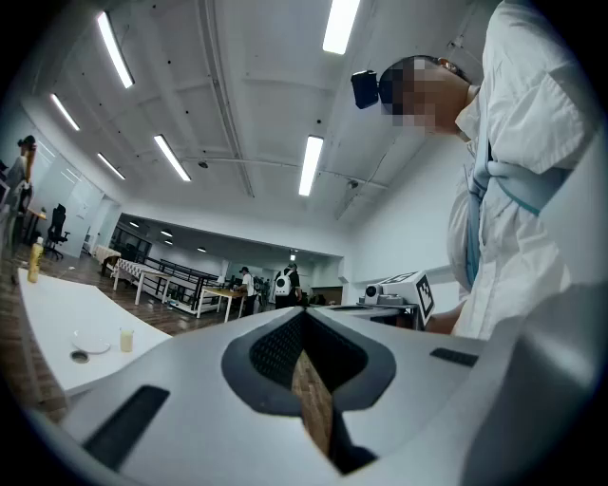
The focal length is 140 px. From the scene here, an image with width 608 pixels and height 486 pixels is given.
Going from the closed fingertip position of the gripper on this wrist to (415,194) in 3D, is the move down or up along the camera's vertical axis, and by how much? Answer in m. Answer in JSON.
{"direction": "up", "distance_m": 0.693}

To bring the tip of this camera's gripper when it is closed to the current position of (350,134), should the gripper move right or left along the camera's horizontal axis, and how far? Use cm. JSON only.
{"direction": "right", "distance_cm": 65.1}

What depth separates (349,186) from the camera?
2120 millimetres

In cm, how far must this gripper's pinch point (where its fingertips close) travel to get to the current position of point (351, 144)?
244.0

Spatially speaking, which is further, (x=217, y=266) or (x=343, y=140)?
(x=217, y=266)

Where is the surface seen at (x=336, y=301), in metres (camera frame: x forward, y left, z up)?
(4.193, -1.016, -1.836)

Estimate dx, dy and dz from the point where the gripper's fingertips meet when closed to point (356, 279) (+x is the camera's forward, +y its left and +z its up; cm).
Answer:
(275.2, -110.1, -73.4)

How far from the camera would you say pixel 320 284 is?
518.2 centimetres

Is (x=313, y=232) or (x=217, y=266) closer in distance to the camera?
(x=313, y=232)

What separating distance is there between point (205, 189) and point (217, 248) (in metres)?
2.114

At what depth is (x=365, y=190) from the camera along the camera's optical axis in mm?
2508

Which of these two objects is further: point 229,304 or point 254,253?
point 254,253

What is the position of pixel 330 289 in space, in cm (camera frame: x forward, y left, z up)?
(496.9, -94.2, -168.9)

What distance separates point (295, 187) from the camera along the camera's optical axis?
312.2 cm

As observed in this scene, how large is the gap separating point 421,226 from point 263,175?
3000 mm

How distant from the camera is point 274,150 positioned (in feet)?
7.578

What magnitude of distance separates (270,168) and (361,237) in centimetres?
241.5

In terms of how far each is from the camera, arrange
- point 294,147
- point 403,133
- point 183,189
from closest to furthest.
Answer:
point 403,133 < point 294,147 < point 183,189

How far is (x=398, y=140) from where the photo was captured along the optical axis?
4.862 feet

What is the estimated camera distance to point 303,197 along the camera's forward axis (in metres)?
3.420

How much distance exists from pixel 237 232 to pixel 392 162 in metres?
3.516

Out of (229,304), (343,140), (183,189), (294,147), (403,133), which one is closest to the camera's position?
(403,133)

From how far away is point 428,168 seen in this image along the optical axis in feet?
4.360

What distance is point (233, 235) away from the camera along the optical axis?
3.319 meters

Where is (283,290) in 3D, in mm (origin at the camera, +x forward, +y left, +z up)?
(2713, 397, -958)

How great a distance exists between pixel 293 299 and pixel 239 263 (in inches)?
111.41

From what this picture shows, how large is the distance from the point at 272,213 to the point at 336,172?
1913mm
